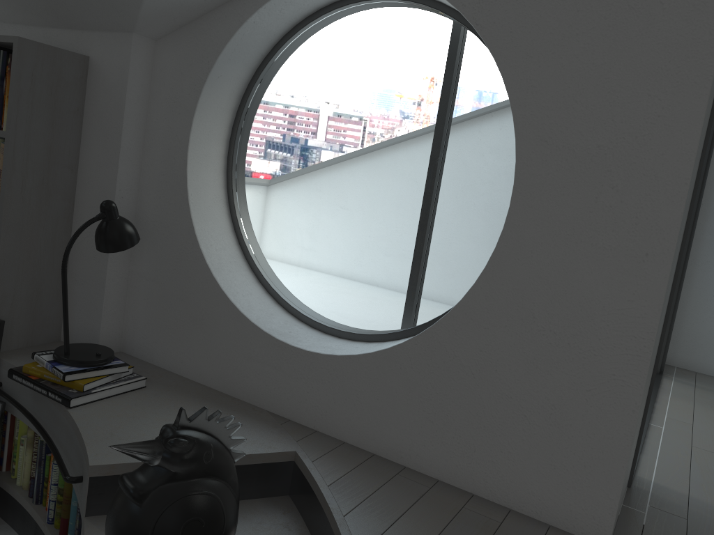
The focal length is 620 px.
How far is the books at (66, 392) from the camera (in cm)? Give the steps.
Edges: (7, 377), (145, 385)
Physical size: about 56.6 cm
Size in the image = sqrt((145 - 7)^2 + (385 - 377)^2) = 138 px
Distance from the camera = focal length * physical size / size in the image = 620 * 56.6 / 138 = 254.3 cm
